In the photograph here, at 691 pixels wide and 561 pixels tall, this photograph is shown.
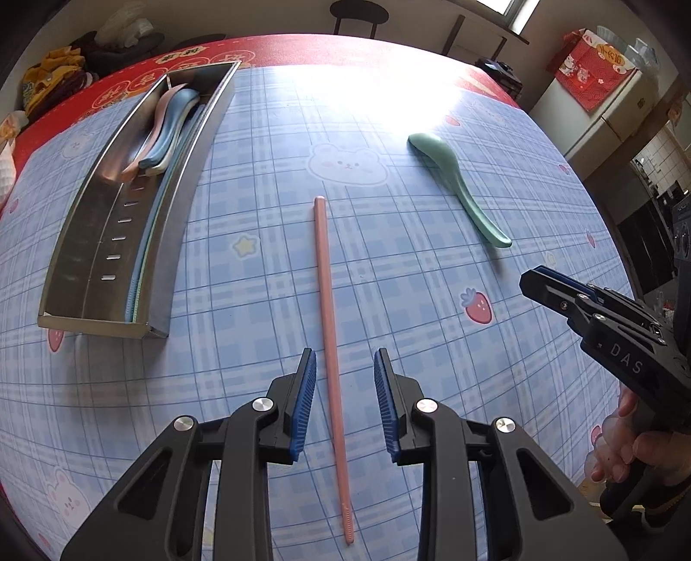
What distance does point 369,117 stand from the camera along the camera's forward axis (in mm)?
239

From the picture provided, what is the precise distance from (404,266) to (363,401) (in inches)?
3.61

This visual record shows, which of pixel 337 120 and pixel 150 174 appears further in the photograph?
pixel 337 120

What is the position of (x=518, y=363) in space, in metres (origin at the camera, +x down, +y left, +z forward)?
(0.059, -0.134, 0.166)

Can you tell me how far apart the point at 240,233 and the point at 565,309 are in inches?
8.22

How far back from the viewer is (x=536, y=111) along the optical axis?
1.133 m

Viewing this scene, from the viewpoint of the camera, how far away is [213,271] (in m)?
0.151

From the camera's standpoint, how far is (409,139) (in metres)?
0.226

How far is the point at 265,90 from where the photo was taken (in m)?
0.233

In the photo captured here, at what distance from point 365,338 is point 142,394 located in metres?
0.142

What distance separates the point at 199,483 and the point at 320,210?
16.6cm

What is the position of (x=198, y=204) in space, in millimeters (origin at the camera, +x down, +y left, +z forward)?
(-60, 105, 166)

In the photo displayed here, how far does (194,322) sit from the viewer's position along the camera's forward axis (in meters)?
0.138

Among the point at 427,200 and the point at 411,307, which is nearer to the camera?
the point at 411,307

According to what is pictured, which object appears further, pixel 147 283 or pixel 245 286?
pixel 245 286

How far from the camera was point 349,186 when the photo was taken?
0.637ft

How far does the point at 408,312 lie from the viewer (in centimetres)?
16.5

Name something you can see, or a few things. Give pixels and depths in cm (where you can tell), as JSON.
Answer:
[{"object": "steel utensil tray", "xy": [78, 267]}, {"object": "pink chopstick", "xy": [331, 328], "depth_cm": 15.0}]
